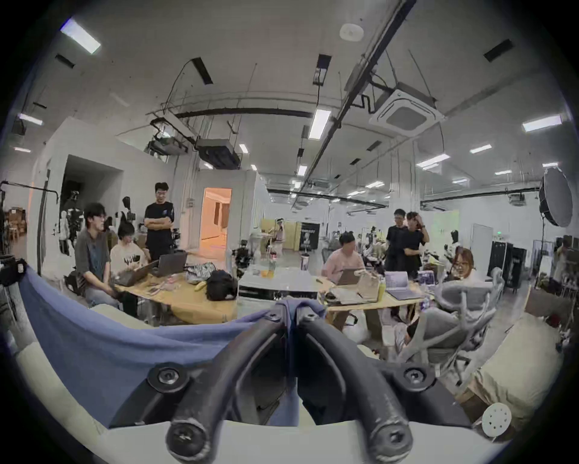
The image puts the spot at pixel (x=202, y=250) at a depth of 5.67 m.
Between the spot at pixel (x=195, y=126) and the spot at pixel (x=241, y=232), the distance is 4.11 m.
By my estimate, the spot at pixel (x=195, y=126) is 4.49 m from the camera.
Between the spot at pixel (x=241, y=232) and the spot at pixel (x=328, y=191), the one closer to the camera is the spot at pixel (x=241, y=232).
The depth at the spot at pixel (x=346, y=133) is 5.90 m.
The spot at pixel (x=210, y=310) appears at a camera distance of 0.93 m.
